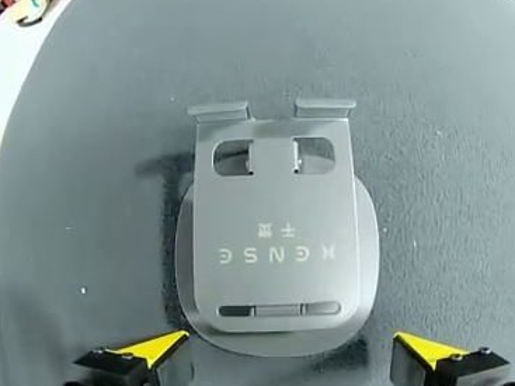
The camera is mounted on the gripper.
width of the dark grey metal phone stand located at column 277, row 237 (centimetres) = 8.3
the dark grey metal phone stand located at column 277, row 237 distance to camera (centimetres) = 10.2
